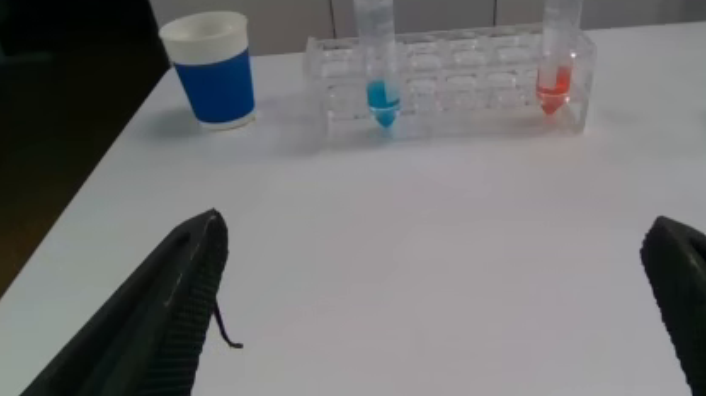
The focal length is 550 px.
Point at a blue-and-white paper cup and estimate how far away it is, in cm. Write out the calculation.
Pixel: (206, 39)
Edge pixels: (201, 14), (213, 128)
Apparent span = sqrt((213 - 201)^2 + (128 - 14)^2) = 115 px
True span ≈ 10.6 cm
Distance from the camera = focal length * true span / apparent span = 550 * 10.6 / 115 = 50.7 cm
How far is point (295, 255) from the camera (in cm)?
38.1
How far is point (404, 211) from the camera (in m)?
0.41
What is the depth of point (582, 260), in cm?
35.6
